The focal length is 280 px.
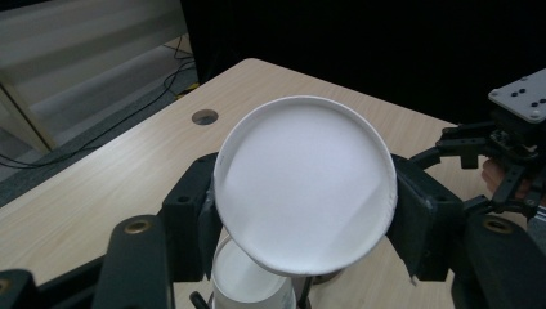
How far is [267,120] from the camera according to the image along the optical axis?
0.089m

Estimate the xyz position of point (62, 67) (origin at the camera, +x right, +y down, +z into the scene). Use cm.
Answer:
(-93.0, -38.5, 122.2)

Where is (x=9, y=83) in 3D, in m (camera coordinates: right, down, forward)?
(-1.033, -0.281, 1.089)

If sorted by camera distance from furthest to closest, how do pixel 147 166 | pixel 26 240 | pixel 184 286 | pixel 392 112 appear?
pixel 392 112, pixel 147 166, pixel 26 240, pixel 184 286

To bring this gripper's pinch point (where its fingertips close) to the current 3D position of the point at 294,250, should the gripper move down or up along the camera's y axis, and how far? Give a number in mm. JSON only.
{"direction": "down", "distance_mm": 20}

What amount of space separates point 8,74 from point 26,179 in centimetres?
46.4

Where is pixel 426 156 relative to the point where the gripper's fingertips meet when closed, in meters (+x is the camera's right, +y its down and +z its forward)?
(0.171, -0.005, 0.214)

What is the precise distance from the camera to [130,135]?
0.478 meters

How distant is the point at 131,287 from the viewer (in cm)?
5.0

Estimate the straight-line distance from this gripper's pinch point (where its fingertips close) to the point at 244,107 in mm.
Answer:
447

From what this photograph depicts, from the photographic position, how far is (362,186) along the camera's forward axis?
8.4 centimetres

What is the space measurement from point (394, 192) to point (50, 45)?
4.956 feet

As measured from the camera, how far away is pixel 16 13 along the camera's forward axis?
102.7 cm

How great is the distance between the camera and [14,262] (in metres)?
0.320

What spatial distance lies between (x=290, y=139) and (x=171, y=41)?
6.980ft

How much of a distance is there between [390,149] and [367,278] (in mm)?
230

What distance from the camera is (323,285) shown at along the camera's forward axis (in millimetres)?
310

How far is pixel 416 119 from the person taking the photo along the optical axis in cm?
53.0

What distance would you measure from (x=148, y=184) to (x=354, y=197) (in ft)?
1.254

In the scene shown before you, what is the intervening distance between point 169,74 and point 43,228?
1732 mm

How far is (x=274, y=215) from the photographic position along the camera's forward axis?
0.083m

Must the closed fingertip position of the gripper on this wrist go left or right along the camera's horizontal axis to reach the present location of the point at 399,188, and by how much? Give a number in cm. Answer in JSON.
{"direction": "right", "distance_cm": 2.8}

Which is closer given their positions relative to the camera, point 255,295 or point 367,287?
point 255,295

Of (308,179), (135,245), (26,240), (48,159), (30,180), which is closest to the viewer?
(135,245)

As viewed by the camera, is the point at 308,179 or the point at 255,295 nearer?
the point at 308,179

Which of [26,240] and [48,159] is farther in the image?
[48,159]

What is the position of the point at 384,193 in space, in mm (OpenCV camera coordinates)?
(33, 12, 82)
